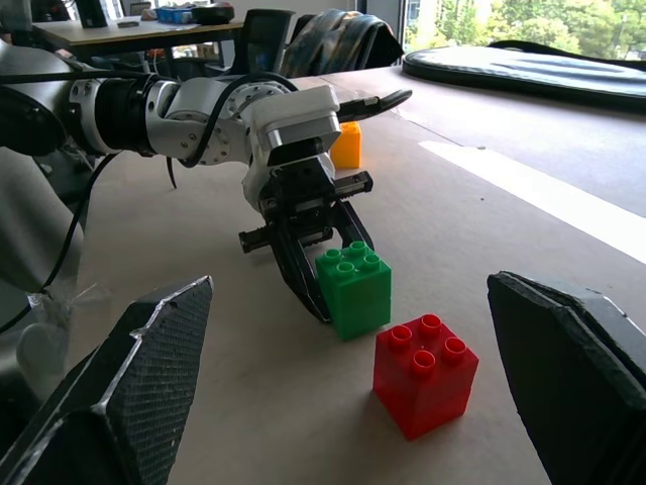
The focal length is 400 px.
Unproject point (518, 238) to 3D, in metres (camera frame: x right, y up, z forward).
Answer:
(0.147, 0.002, 0.286)

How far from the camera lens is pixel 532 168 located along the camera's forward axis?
389 mm

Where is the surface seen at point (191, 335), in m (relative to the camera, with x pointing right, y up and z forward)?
(-0.027, -0.020, 0.086)

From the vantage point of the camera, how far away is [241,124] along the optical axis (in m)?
0.299

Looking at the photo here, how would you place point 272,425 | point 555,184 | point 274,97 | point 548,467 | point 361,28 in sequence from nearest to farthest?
point 548,467, point 272,425, point 274,97, point 555,184, point 361,28

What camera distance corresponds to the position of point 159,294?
0.080 m

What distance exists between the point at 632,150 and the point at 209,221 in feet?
1.470

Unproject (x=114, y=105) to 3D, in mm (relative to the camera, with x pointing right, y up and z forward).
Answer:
(-155, 105, 305)

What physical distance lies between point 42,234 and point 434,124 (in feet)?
2.568

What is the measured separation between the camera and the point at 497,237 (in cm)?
28.9

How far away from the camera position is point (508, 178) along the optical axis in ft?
1.216

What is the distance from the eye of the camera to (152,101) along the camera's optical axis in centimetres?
30.2

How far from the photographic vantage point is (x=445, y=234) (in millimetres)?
296

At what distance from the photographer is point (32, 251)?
31.33 inches

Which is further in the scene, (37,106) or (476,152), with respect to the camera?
(476,152)

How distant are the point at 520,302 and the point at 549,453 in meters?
0.028

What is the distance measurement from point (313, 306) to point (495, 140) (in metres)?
0.343

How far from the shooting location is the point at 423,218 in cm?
31.8

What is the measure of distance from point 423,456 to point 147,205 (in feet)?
0.990

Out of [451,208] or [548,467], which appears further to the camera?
[451,208]

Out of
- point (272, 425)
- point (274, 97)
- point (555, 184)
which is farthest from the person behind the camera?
point (555, 184)

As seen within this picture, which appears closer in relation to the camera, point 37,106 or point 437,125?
point 37,106

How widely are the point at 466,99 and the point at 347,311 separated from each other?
1.705 feet
